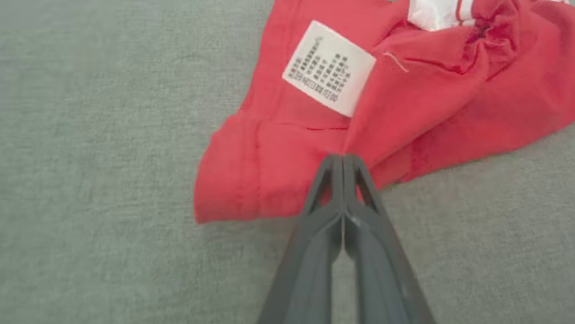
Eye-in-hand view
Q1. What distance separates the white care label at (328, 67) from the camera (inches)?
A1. approx. 5.3 in

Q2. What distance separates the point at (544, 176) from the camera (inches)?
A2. approx. 6.9 in

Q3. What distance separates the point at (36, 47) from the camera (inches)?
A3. approx. 8.2 in

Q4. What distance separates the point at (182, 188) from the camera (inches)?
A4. approx. 6.1 in

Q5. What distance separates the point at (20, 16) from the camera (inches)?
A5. approx. 9.0 in

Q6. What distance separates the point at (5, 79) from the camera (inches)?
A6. approx. 7.5 in

